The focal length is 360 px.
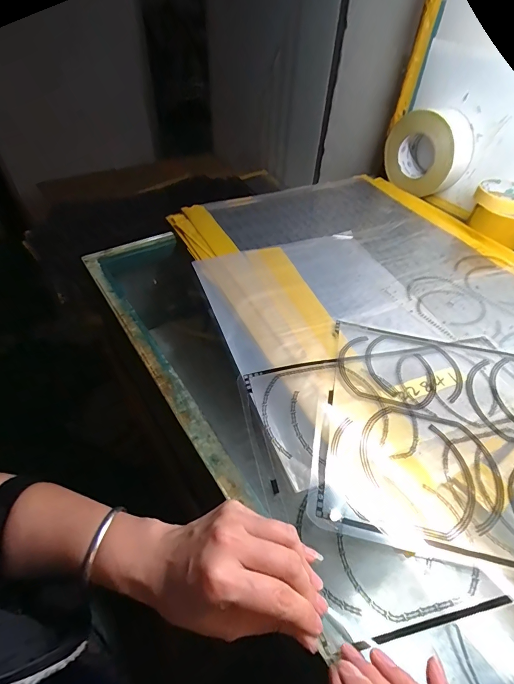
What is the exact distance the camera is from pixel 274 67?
3.135ft

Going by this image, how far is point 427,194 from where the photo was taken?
0.68 metres

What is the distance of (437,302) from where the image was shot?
473 mm

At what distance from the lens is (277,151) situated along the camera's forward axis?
1.15 metres

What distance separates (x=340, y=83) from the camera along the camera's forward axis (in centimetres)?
85.8

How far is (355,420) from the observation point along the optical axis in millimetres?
333

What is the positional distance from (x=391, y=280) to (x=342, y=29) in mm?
688

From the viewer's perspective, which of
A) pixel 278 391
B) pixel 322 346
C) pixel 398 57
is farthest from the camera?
pixel 398 57

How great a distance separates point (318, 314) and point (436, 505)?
0.778 feet

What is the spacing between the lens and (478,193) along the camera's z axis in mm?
587

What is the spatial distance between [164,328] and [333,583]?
520mm

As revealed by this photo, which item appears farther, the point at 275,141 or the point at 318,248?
the point at 275,141

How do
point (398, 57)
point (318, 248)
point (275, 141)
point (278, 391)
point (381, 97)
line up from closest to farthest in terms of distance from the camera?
point (278, 391)
point (318, 248)
point (398, 57)
point (381, 97)
point (275, 141)

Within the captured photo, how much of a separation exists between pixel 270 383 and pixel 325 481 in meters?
0.11

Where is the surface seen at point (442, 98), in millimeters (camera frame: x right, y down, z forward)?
(329, -431, 637)

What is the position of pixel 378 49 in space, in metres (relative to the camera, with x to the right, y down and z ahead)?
(0.257, -0.618, 0.760)

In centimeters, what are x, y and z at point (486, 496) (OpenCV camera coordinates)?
(18.8, 12.6, 29.4)

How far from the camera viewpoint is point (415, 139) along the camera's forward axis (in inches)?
26.59

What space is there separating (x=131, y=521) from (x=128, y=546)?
20 millimetres

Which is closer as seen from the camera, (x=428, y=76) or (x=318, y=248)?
(x=318, y=248)

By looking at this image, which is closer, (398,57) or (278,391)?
(278,391)

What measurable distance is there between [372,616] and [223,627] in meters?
0.10

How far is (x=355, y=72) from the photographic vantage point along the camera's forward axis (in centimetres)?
81.4
